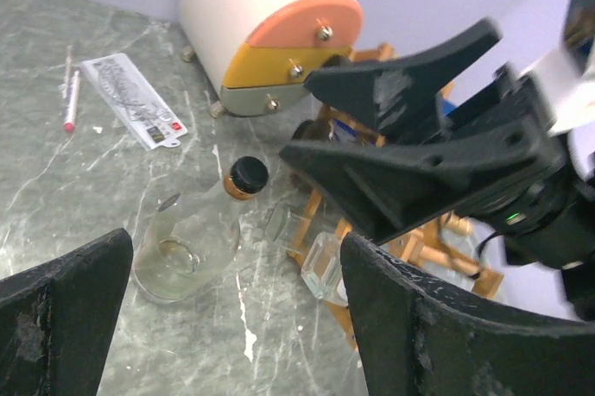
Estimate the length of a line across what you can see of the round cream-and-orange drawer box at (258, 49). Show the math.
Actual span: about 28.6 cm
Edges: (184, 49), (351, 49)
Span in pixels = 351 - 184 = 167 px
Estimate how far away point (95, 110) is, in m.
0.536
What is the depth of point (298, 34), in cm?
49.9
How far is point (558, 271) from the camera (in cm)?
25.0
